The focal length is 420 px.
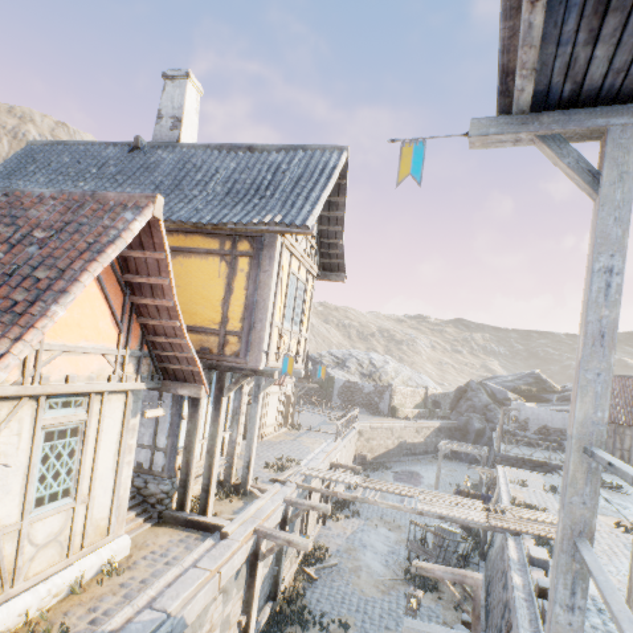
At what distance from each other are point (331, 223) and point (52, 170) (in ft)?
26.3

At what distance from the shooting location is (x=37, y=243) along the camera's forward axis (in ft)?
19.1

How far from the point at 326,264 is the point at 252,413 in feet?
17.2

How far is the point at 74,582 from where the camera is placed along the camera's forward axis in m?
6.52

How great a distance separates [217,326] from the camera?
31.6 ft

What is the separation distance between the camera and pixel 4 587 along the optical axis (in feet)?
18.2

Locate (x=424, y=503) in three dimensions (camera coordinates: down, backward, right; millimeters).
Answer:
(5998, -13002, 3437)

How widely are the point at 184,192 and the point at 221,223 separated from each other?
2112 mm

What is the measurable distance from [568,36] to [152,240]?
5.68 metres

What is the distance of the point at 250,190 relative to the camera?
35.2 feet

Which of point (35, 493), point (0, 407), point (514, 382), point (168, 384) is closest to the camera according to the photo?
point (0, 407)

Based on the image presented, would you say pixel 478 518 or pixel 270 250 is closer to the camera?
pixel 270 250

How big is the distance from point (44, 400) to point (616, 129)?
297 inches

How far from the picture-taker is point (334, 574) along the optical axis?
1462 centimetres

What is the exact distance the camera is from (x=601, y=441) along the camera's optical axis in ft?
12.0

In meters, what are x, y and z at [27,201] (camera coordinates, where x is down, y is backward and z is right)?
(-1.75, -6.77, -4.49)

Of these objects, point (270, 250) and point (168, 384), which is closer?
point (168, 384)

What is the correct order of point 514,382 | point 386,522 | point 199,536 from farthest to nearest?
point 514,382, point 386,522, point 199,536

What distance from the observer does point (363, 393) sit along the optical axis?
41.0 metres

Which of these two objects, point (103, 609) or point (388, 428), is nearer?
point (103, 609)

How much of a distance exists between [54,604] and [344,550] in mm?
12872

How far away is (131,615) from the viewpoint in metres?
6.13

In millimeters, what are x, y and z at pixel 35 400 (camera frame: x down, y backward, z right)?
(1212, -5931, -3999)
